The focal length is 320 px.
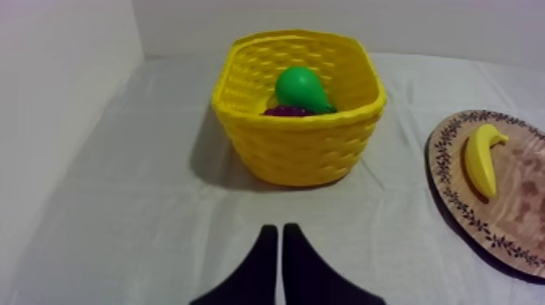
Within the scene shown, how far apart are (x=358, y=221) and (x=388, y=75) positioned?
13.64 inches

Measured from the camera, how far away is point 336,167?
0.335 m

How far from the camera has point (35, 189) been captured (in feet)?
1.142

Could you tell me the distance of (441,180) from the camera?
0.330 meters

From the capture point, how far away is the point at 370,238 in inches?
11.91

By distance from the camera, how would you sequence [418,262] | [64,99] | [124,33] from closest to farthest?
1. [418,262]
2. [64,99]
3. [124,33]

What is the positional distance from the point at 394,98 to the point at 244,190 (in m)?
0.297

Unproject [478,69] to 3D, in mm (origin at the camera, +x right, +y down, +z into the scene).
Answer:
(447, -188, 555)

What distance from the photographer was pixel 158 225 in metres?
0.338

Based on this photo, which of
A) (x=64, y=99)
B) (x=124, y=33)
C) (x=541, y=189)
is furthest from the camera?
(x=124, y=33)

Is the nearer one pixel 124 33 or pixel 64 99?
pixel 64 99

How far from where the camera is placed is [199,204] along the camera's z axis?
357mm

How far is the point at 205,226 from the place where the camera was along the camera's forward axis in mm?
332

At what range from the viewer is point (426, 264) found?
0.886 ft

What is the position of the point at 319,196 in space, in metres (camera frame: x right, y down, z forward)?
(0.053, 0.046, 0.352)

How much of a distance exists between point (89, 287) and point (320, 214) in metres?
0.268

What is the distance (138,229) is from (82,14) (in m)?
0.395

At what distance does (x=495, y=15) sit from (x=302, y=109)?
55.0cm

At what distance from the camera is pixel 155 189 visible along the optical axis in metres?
0.381

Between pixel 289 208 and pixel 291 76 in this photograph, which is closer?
pixel 289 208

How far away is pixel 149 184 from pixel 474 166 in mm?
415

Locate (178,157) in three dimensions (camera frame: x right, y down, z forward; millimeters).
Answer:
(-129, 3, 424)

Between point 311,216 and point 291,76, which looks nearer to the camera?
point 311,216
